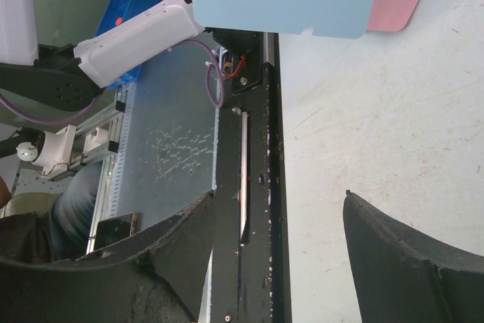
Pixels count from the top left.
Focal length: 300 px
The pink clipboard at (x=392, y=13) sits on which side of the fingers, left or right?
right

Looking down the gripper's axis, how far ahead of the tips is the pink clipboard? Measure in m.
0.342

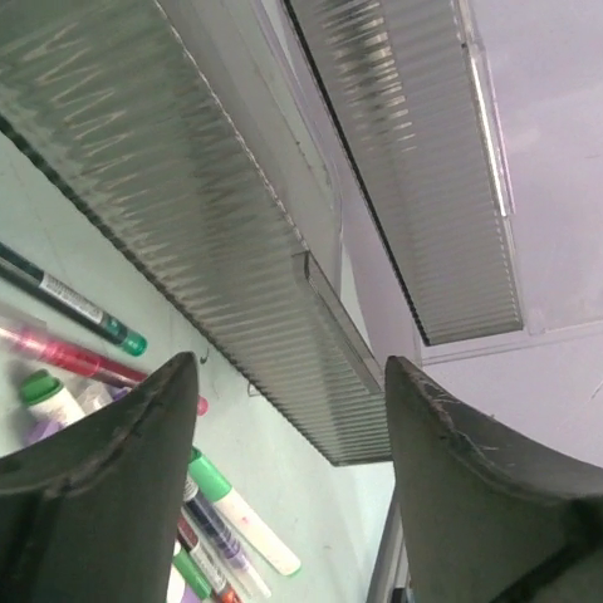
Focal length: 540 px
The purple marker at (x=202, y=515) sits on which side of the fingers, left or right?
left

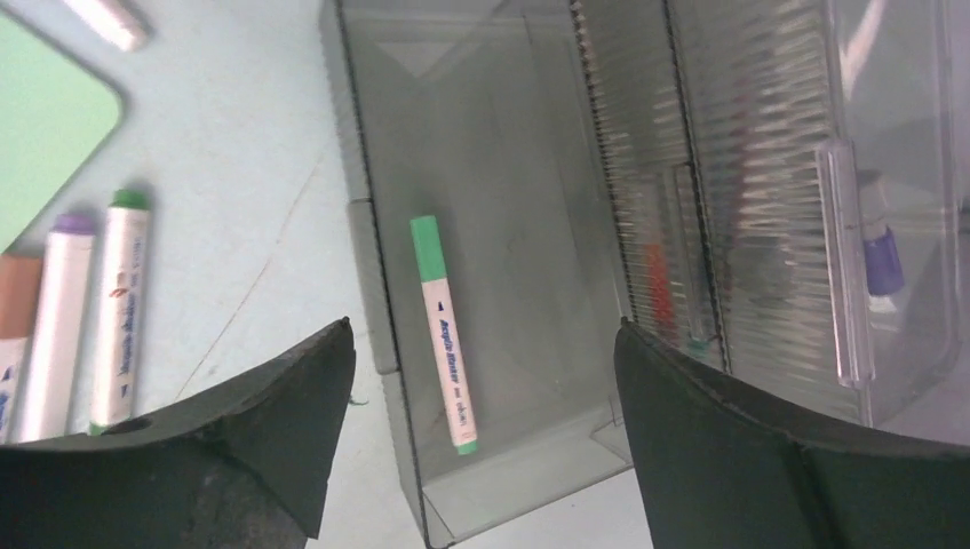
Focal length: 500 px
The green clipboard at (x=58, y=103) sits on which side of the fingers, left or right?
left

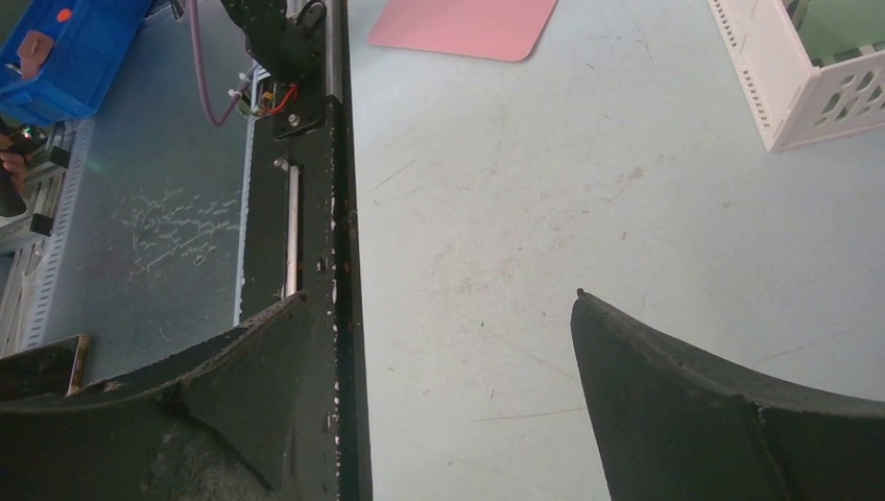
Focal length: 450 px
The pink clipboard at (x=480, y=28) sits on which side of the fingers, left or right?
right

